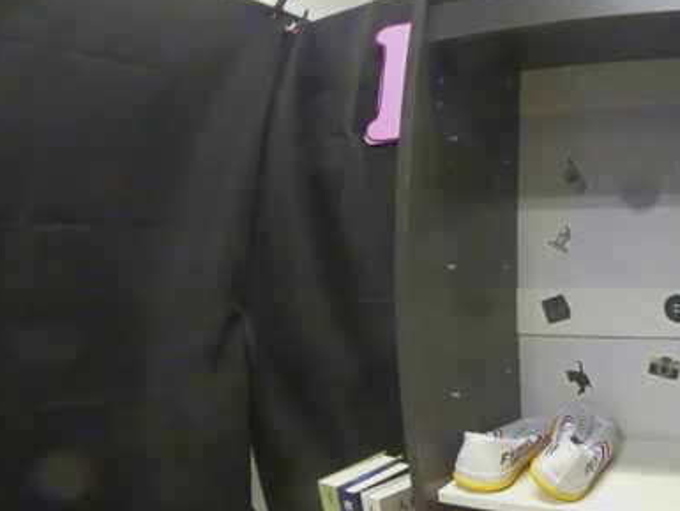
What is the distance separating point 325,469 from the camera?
3.906ft

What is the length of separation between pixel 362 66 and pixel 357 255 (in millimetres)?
499

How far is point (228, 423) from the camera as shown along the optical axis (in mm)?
1230

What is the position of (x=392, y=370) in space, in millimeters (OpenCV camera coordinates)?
(96, 250, 1103)

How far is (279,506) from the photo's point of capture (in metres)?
1.251

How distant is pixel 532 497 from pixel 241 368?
87.5 centimetres

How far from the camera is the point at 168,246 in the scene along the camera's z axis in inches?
49.57

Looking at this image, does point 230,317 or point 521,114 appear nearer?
point 521,114

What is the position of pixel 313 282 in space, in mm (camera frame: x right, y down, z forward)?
(-58, 61, 1237)

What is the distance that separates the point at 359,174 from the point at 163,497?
2.883ft

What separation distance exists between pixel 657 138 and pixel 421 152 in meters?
0.348

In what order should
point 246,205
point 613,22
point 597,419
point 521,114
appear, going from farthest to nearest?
point 246,205
point 521,114
point 597,419
point 613,22

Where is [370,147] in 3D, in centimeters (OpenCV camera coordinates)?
(5.2, -25.6, 122.1)

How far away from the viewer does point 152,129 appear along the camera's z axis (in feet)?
4.210

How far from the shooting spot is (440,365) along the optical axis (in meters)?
0.604

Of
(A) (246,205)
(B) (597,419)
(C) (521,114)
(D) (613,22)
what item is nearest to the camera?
(D) (613,22)

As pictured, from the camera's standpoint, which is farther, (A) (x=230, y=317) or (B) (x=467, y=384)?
(A) (x=230, y=317)

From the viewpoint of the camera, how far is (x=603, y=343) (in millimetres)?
703

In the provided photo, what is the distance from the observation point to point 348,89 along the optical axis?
1.303 meters

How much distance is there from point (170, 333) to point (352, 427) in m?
0.449

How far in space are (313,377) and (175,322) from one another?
33.3 centimetres

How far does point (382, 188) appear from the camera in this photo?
3.876 ft

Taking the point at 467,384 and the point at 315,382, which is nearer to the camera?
the point at 467,384
